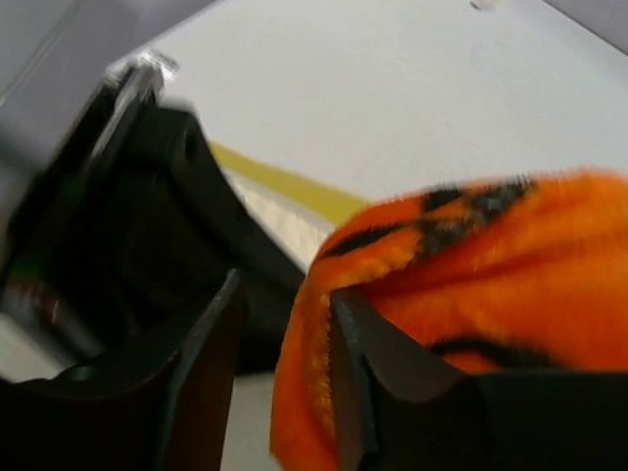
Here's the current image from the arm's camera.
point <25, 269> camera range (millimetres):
110
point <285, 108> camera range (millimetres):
613
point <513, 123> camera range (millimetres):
542
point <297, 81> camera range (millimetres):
628
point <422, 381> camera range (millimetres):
73
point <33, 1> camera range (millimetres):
78
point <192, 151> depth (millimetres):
140
